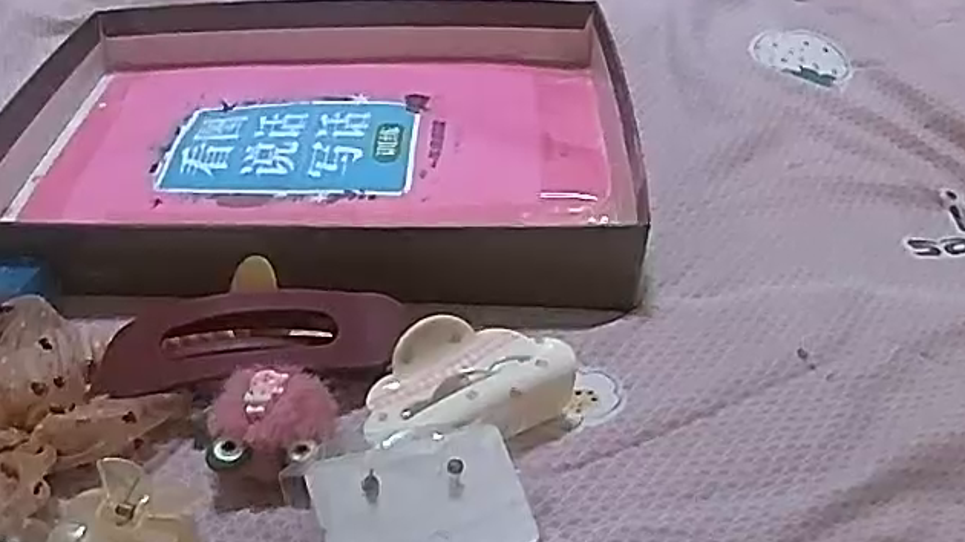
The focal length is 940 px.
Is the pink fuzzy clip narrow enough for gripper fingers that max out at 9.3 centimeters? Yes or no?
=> Yes.
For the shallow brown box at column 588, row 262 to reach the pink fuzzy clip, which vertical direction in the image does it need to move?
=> Down.
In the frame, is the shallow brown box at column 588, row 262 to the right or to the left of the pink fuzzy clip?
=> Right.
